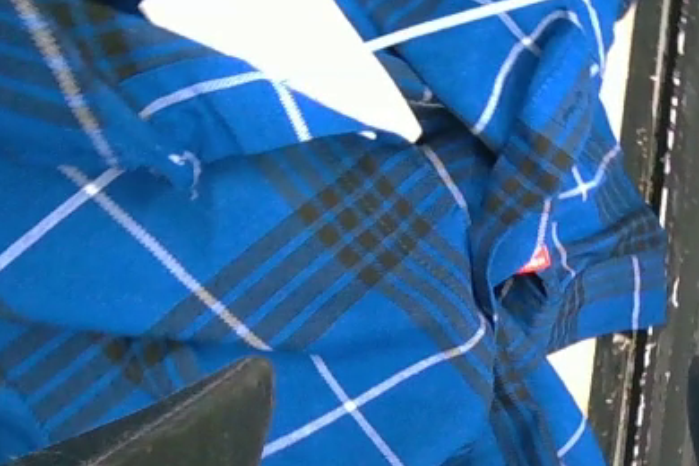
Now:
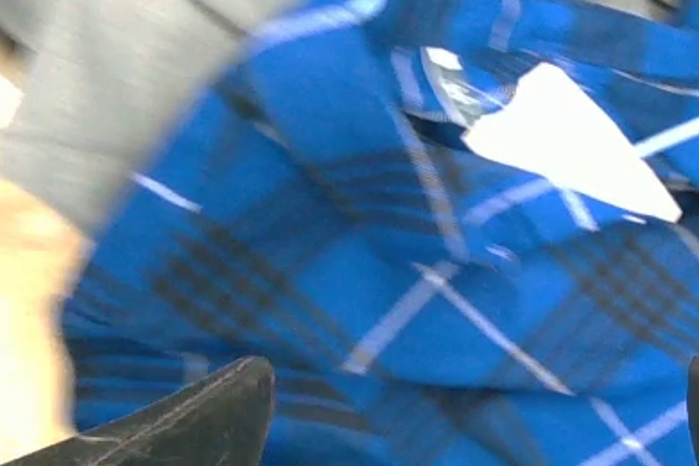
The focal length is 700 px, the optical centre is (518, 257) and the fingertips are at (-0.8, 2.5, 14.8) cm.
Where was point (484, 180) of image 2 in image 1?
[163, 58]
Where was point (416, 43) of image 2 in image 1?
out of view
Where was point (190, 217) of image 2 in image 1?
out of view
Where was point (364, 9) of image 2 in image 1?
out of view
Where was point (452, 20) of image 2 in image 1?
out of view
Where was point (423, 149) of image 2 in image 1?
out of view
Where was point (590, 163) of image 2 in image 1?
[312, 57]
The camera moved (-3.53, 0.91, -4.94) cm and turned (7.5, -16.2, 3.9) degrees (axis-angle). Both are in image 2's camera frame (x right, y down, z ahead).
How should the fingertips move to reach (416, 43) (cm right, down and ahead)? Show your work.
In image 1: out of view, so can't triangulate
Depth ≈ 28.2 cm
Right of the camera = (x - centre x) · depth / focal length = (416 - 518) · 28.2 / 700 = -4.1 cm
Down from the camera = (y - centre y) · depth / focal length = (43 - 257) · 28.2 / 700 = -8.6 cm
From the fingertips = (right, down, depth) - fingertips = (-4.1, -8.6, 28.2) - (-0.8, 2.5, 14.8) = (-3.3, -11.1, 13.4) cm
Between the fingers? no
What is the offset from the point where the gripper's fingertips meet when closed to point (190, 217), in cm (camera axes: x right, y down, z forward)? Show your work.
In image 1: out of view, so can't triangulate
Depth ≈ 25.0 cm
Right of the camera = (x - centre x) · depth / focal length = (190 - 518) · 25.0 / 700 = -11.7 cm
Down from the camera = (y - centre y) · depth / focal length = (217 - 257) · 25.0 / 700 = -1.4 cm
From the fingertips = (right, down, depth) - fingertips = (-11.7, -1.4, 25.0) - (-0.8, 2.5, 14.8) = (-10.9, -3.9, 10.2) cm
Between the fingers? no
